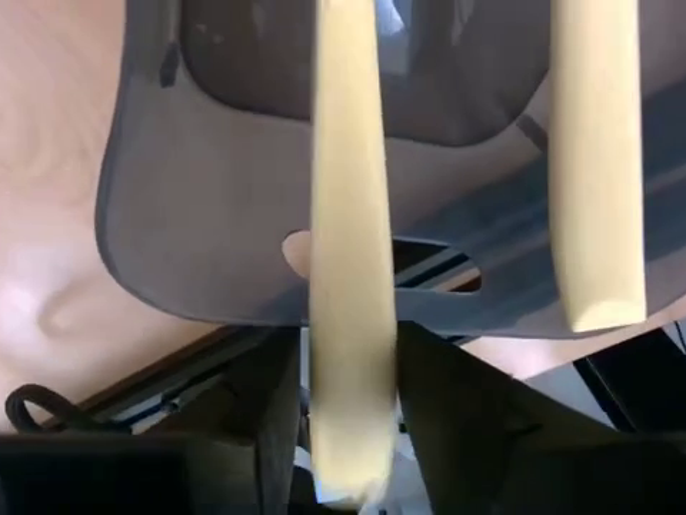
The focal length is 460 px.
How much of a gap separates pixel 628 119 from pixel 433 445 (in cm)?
8.2

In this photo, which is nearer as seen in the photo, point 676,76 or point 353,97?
point 353,97

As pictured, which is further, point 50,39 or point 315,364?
point 50,39

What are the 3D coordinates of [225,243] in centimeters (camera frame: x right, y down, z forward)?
(-4.9, -0.6, 18.9)

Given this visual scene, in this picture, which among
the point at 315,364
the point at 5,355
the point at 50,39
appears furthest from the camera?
the point at 5,355

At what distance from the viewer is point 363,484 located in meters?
0.093

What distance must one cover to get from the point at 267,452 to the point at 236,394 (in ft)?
0.033

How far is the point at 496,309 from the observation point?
22.1 cm

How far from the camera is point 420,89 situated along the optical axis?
0.537 ft

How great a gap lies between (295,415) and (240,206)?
4.34 inches

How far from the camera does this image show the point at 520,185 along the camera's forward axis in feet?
0.653

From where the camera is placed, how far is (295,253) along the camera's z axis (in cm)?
20.1

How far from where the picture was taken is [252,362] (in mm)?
80

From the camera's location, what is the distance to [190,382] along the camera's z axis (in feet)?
0.717

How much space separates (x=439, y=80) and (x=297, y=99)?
1.95 inches

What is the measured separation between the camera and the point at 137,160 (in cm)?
15.9

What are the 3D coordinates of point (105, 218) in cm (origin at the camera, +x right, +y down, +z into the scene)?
(-9.2, -1.5, 17.1)

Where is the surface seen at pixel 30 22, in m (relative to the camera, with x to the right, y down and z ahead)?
(-0.089, -0.067, 0.123)

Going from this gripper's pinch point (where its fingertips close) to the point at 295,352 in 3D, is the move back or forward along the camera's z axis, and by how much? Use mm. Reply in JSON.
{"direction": "back", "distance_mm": 23}

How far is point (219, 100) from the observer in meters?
0.152

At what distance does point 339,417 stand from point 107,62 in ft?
0.406

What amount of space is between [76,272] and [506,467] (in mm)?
186

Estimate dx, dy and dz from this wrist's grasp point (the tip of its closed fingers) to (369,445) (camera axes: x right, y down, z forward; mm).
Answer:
(5, 19, -17)

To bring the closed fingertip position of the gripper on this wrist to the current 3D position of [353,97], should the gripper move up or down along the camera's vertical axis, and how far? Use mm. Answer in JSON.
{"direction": "up", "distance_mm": 51}

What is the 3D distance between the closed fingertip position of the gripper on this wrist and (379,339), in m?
0.017

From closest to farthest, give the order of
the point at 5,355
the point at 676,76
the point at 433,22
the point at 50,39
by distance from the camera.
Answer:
the point at 50,39, the point at 433,22, the point at 676,76, the point at 5,355

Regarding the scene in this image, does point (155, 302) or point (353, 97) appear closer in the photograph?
point (353, 97)
